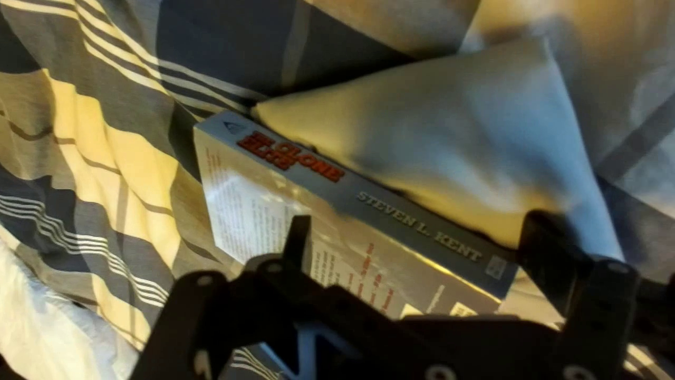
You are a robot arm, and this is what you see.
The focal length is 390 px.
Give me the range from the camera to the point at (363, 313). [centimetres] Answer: 9 centimetres.
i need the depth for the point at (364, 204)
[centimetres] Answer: 18 centimetres.
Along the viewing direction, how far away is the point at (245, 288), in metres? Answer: 0.11 metres.
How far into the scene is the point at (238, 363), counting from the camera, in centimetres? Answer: 45 centimetres.
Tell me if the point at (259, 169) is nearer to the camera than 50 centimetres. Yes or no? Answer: Yes.
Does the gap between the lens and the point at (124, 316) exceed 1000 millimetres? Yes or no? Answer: No.
